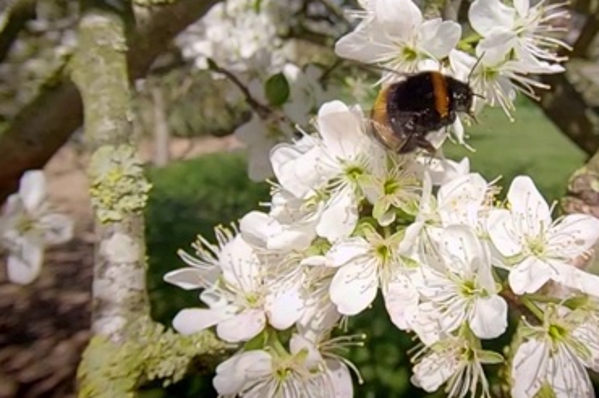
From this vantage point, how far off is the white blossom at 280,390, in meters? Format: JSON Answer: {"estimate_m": 0.125}
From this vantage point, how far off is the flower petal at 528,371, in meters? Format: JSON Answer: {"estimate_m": 0.118}
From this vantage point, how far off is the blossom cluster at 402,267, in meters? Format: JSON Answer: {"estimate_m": 0.112}
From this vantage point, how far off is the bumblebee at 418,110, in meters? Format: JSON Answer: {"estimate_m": 0.123}
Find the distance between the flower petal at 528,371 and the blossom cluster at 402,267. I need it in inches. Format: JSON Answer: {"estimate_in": 1.2}
